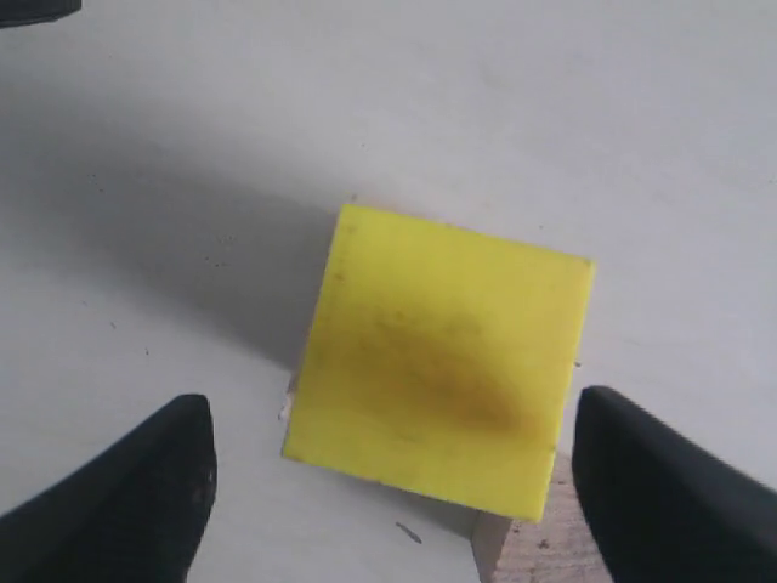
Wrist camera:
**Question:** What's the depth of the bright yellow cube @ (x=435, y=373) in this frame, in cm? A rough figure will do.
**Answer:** It's roughly 14 cm from the lens.

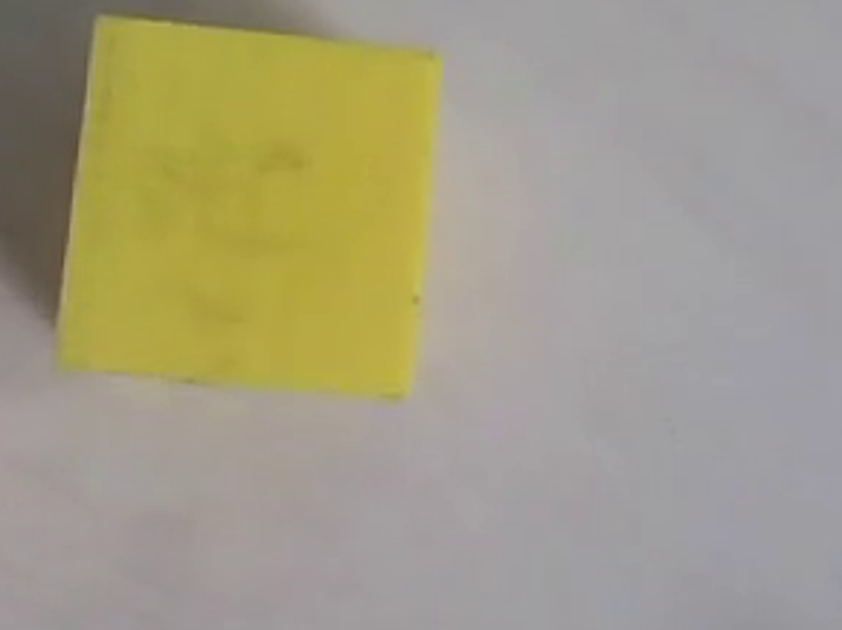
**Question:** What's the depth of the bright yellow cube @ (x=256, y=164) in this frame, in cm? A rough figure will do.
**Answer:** It's roughly 23 cm from the lens.

